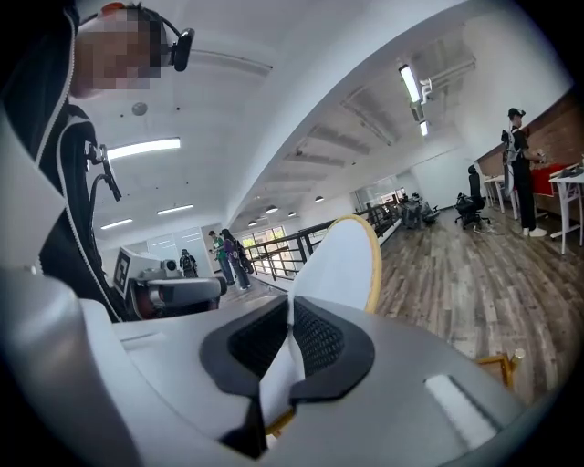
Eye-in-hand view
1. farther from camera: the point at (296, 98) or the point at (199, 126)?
The point at (199, 126).
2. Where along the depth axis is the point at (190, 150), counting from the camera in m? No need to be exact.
About 2.5m.
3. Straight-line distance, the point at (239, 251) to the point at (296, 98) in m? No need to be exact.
About 3.0m.
